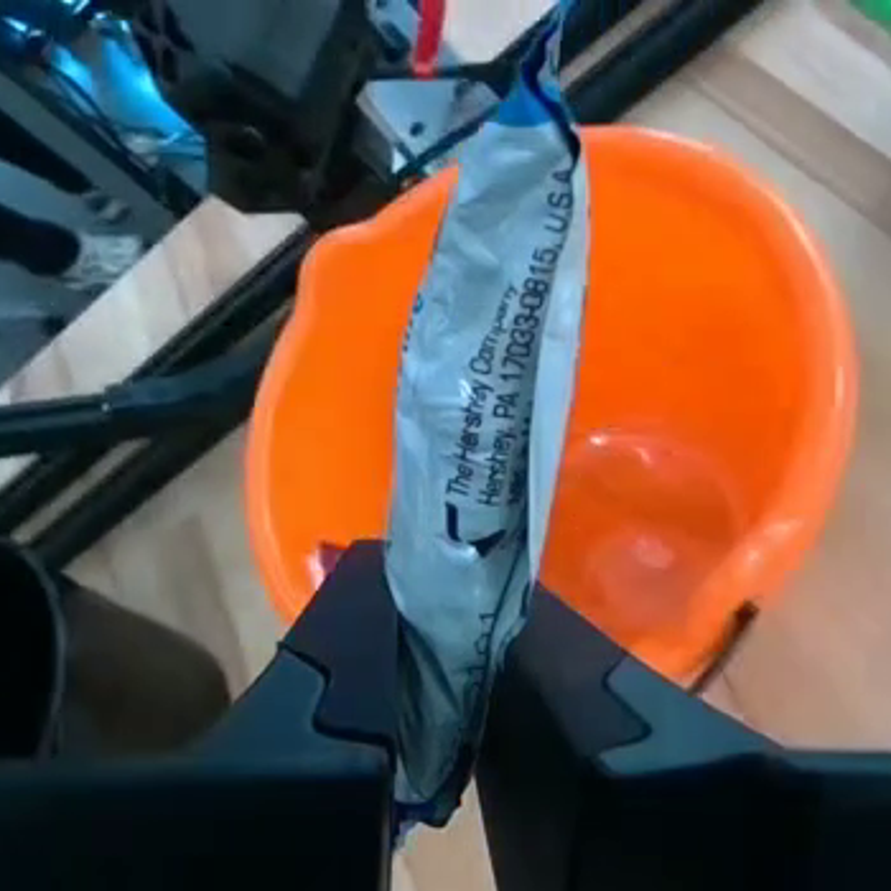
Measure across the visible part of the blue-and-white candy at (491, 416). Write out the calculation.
Physical span ~ 1.7 cm
Edges: (396, 403), (565, 427)
Apparent span = sqrt((565 - 396)**2 + (427 - 403)**2) = 171 px
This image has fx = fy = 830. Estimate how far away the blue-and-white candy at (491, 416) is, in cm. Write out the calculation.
Depth = focal length * physical span / apparent span = 830 * 1.7 / 171 = 8.3 cm
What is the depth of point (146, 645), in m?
0.370
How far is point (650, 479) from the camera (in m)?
0.315
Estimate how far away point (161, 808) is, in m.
0.035
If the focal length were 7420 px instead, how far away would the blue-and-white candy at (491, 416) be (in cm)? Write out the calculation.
Depth = focal length * physical span / apparent span = 7420 * 1.7 / 171 = 73.8 cm
